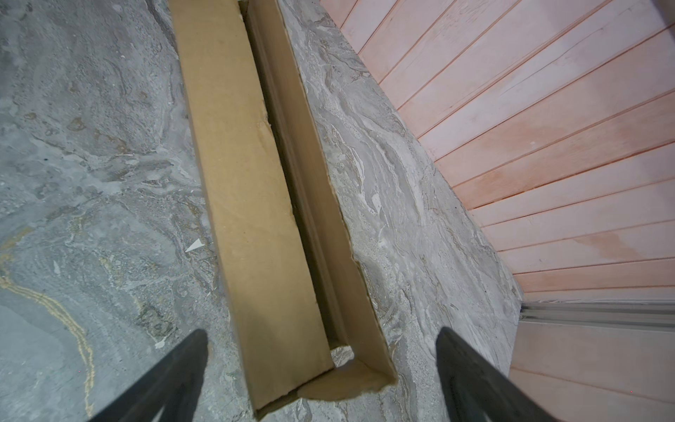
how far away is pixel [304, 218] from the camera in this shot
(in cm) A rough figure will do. 16 cm.
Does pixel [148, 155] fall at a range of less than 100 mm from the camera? No.
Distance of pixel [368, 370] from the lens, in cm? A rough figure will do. 12 cm.
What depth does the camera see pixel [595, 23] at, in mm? 326 mm.
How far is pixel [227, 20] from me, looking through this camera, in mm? 175 mm.
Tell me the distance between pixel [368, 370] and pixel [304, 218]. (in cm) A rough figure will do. 9 cm.
